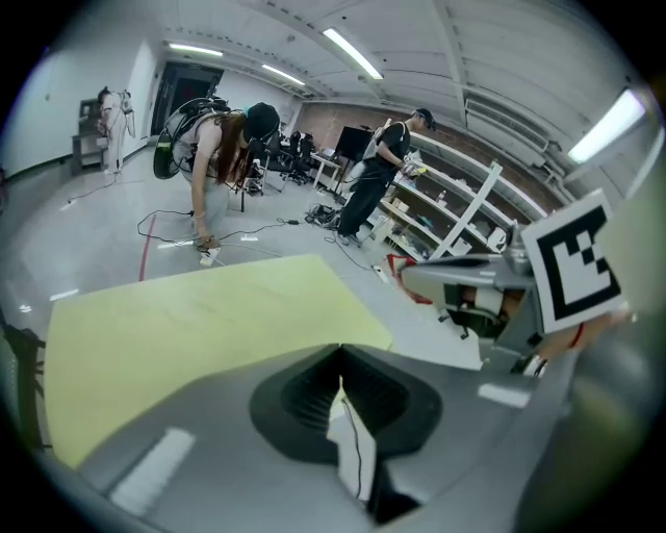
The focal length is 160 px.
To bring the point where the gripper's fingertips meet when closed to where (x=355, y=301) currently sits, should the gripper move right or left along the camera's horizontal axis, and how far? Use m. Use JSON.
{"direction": "right", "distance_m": 0.057}

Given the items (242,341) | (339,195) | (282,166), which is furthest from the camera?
(339,195)

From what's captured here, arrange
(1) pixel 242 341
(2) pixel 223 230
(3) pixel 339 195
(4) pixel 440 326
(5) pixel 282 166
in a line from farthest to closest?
(3) pixel 339 195 → (5) pixel 282 166 → (4) pixel 440 326 → (2) pixel 223 230 → (1) pixel 242 341

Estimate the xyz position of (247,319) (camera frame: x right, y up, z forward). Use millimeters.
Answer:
(-237, -138, 363)

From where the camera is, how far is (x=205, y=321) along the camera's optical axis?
30.2 cm

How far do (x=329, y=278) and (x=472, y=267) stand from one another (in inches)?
20.86

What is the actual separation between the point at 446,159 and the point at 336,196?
2493mm

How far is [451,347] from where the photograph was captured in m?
1.30

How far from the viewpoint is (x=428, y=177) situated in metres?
2.44

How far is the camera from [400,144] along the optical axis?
127.5 cm

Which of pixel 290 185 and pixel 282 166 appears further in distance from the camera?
pixel 290 185

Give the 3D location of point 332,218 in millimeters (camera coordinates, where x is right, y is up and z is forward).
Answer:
(-87, 693, 2210)

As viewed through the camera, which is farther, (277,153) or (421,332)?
(277,153)

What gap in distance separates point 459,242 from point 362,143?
8.997 feet

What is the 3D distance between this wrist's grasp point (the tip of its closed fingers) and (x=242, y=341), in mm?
338

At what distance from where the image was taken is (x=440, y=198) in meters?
2.01

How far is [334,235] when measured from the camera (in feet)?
6.56

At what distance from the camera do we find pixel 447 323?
160.2cm

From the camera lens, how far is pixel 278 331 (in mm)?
381

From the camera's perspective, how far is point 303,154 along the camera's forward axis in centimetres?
338.0

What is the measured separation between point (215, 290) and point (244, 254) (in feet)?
2.71

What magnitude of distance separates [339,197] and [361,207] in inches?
84.99

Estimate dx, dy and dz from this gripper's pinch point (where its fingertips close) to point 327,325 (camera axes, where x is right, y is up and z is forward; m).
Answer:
(-0.042, -0.129, 0.354)

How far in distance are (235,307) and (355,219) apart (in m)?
1.66

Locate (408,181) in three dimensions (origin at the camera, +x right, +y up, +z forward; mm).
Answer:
(1156, 1398, 2295)

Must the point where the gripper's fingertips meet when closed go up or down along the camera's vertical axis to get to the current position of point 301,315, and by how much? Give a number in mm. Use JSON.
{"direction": "down", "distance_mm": 96}

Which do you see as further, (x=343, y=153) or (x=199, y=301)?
(x=343, y=153)
